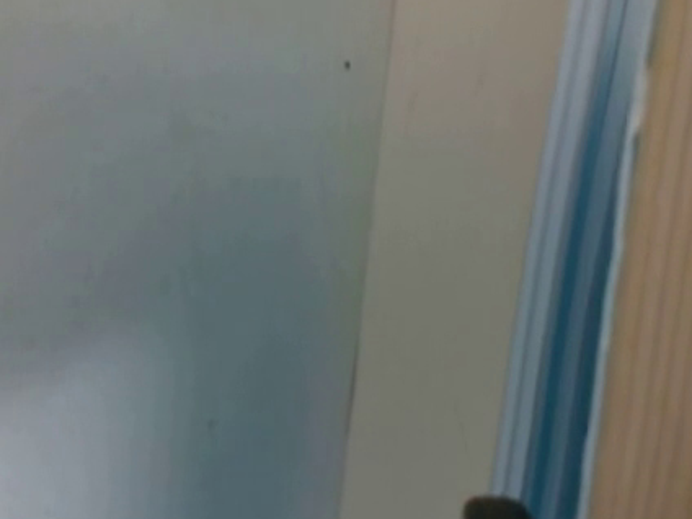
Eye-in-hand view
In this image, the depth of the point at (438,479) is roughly 19.5 centimetres.
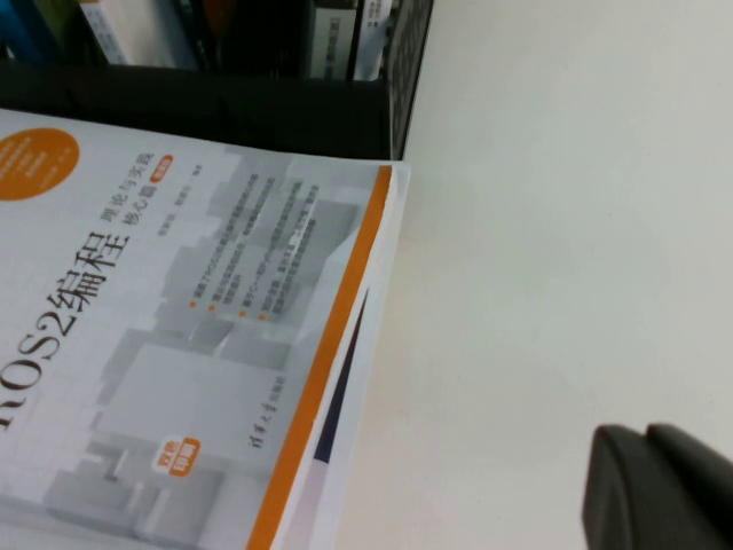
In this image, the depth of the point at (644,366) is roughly 32.9 centimetres.
